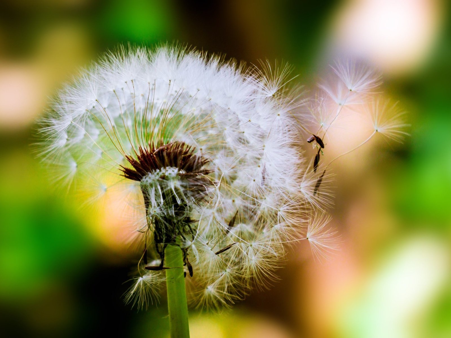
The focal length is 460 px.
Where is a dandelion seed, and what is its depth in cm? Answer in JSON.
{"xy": [388, 120], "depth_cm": 7.5}
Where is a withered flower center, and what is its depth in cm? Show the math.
Position in the image: (170, 187)
Edges: (166, 144), (173, 242)
Span in the image = sqrt((173 - 166)^2 + (242 - 144)^2) = 98 px
True span: about 1.3 cm
Distance from the camera = focal length * true span / span in the image = 460 * 1.3 / 98 = 6.1 cm
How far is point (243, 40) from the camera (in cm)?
7.9
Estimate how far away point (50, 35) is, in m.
0.076
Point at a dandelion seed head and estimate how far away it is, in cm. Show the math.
Position in the image: (201, 162)
Edges: (44, 118), (328, 197)
Span in the image = sqrt((328 - 44)^2 + (197 - 118)^2) = 295 px
True span: about 4.3 cm
Distance from the camera = focal length * true span / span in the image = 460 * 4.3 / 295 = 6.7 cm
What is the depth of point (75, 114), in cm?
6.6
